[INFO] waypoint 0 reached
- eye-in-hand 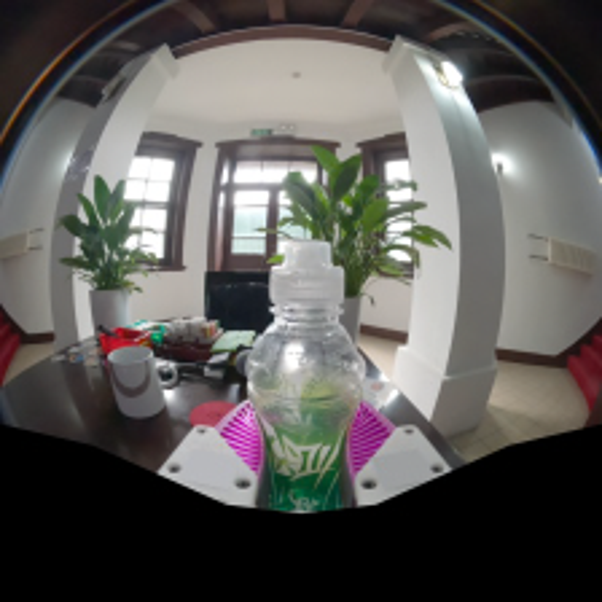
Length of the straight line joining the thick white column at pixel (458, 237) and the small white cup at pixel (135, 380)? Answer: 49 inches
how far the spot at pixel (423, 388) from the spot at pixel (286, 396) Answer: 53 inches
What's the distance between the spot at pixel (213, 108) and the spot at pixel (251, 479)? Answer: 153 inches
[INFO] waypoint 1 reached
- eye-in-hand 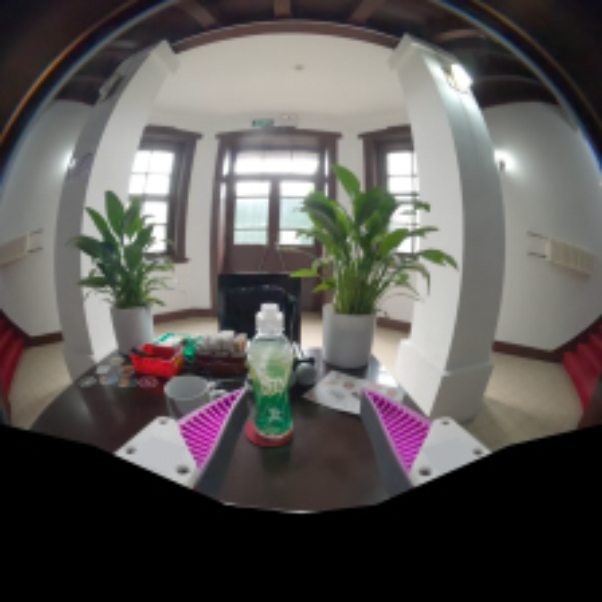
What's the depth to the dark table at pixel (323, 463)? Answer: 12 inches
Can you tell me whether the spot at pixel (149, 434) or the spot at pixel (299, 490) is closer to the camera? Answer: The spot at pixel (149, 434)
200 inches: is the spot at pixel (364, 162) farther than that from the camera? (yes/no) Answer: No
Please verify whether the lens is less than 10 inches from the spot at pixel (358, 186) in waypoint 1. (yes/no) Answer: No
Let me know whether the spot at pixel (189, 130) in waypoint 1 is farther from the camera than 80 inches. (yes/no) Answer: Yes
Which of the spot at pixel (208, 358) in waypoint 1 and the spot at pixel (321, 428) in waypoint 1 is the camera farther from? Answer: The spot at pixel (208, 358) in waypoint 1
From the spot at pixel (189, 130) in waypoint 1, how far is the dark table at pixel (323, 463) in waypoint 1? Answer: 168 inches
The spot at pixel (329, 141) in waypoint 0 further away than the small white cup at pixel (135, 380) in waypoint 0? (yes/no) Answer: Yes
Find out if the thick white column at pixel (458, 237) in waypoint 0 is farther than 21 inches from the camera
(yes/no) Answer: Yes
